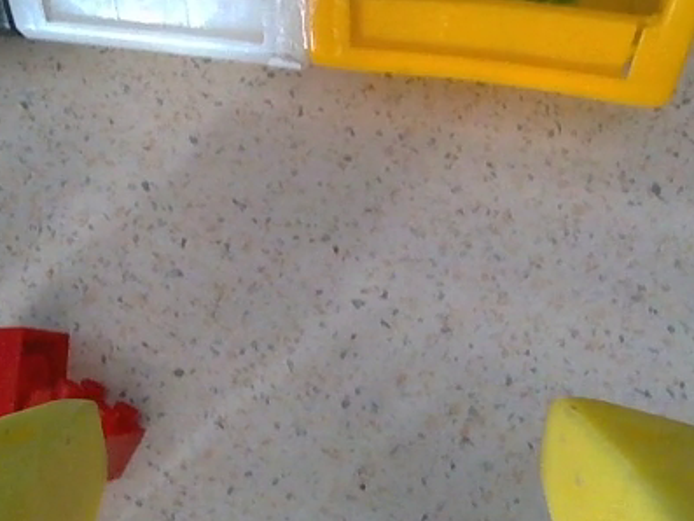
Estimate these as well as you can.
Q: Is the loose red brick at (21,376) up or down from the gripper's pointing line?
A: down
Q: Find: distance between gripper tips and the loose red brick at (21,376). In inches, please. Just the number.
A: 6.9
